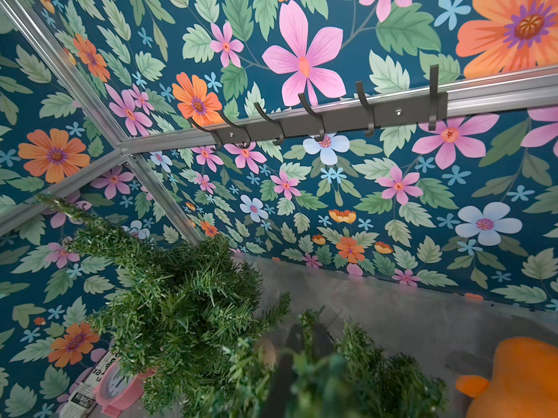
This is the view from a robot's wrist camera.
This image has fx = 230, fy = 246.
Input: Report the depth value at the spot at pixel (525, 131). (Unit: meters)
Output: 0.257 m
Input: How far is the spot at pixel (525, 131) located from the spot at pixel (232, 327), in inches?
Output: 17.1 in
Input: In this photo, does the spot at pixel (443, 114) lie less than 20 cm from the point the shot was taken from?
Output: nope
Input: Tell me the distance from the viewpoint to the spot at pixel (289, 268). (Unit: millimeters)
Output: 692 mm
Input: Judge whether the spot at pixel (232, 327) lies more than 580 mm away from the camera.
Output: nope
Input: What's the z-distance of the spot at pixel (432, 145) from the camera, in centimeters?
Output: 32.3 cm
